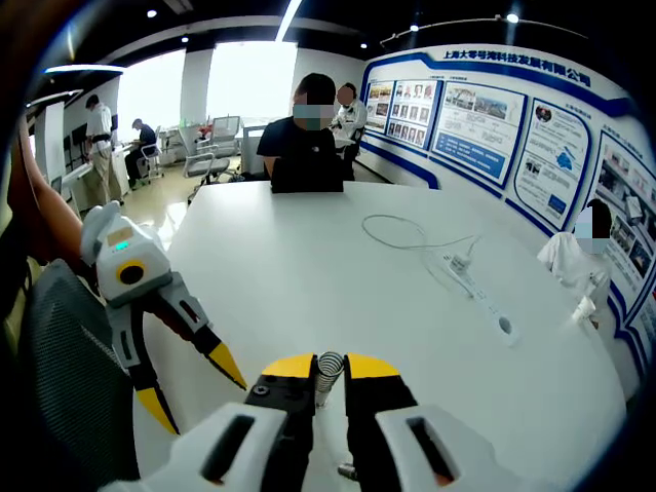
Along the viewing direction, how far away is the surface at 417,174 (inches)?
Somewhere near 109.6 inches.
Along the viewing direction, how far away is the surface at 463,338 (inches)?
Somewhere near 10.5 inches.
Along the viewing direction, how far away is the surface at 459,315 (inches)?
Somewhere near 12.1 inches.
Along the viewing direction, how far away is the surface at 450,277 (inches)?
Somewhere near 15.3 inches.
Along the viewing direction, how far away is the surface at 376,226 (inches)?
Somewhere near 20.5 inches.
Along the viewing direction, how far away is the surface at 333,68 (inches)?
Somewhere near 132.1 inches.
